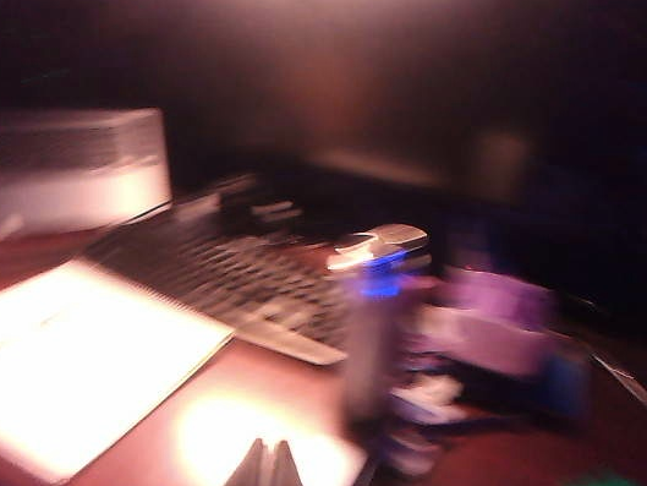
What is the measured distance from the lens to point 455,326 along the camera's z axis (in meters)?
0.639

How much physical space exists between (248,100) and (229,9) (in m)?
0.144

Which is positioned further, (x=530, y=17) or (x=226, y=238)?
(x=226, y=238)

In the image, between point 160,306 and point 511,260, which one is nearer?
point 160,306

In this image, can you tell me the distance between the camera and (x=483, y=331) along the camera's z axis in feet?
2.056

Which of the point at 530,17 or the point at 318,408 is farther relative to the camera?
the point at 530,17

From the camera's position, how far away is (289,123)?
89.4cm

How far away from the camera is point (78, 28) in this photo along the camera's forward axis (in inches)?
35.08

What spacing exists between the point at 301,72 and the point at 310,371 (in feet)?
1.478

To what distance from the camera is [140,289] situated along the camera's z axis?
30.05 inches

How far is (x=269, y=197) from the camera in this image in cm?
97.4

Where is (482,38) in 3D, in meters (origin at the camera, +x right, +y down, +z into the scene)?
(0.207, -0.266, 0.717)

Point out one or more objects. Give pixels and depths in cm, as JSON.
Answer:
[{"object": "pale bottle", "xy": [372, 320], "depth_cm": 53.4}, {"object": "keyboard", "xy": [228, 279], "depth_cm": 78.0}, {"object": "open notebook", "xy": [62, 359], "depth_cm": 63.4}]

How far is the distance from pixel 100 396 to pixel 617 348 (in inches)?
24.88

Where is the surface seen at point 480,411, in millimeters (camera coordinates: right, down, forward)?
(170, 183, 611)

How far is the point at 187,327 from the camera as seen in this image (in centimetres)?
69.7

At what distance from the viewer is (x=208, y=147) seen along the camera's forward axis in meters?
0.976

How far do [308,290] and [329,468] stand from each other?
28.3 centimetres
